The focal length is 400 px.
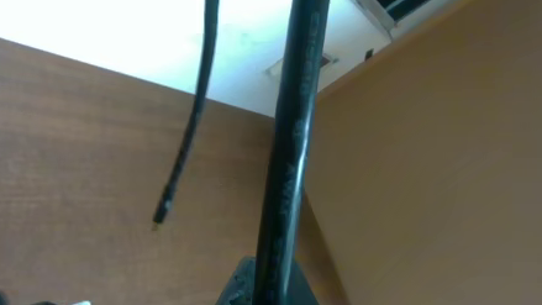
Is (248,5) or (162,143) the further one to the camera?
(162,143)

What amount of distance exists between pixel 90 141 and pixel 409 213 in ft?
2.217

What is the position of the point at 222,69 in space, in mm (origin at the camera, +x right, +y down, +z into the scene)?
(-97, -167, 804)

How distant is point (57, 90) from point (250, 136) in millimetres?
458

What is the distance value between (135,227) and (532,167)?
0.742 m

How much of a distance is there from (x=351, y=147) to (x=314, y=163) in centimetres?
10.9

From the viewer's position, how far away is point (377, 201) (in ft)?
3.115

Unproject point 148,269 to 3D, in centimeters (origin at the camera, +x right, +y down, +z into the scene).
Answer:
(-16.8, 16.2, 56.0)

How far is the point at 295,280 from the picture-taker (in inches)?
3.12

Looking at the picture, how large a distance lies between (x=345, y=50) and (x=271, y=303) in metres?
0.891

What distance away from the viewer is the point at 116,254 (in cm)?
53.3

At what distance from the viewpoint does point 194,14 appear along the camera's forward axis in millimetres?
633

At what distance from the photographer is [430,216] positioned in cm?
88.1

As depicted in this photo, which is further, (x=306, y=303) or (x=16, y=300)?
(x=16, y=300)

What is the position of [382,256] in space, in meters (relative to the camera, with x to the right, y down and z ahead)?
(0.257, 0.239, 0.932)

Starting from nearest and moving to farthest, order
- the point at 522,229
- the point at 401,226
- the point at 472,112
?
the point at 522,229, the point at 472,112, the point at 401,226

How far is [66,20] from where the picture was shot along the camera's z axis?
0.557 m

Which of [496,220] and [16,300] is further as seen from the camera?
[496,220]

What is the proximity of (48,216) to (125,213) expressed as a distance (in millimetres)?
109

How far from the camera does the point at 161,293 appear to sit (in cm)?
55.8

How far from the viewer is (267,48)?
790 mm

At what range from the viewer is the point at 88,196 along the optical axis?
54.0 cm

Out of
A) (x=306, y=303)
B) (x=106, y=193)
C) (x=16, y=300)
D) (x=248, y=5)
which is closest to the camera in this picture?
(x=306, y=303)
